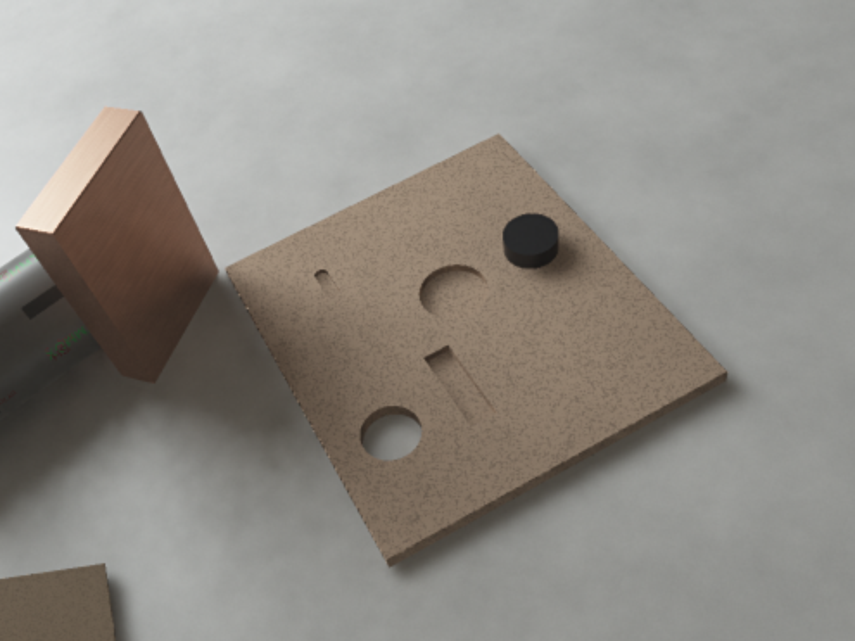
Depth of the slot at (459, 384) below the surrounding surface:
0.5 cm
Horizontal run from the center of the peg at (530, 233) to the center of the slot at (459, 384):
9.6 cm
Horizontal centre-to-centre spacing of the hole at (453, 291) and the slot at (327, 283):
7.2 cm
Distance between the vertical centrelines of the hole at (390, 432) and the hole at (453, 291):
9.2 cm
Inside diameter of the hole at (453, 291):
3.8 cm
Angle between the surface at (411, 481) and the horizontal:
0°
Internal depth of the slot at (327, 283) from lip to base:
0.3 cm
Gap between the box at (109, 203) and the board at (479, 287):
0.7 cm
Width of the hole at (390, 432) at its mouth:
3.1 cm
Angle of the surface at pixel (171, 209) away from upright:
0°
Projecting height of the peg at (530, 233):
1.2 cm
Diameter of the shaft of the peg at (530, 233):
3.0 cm
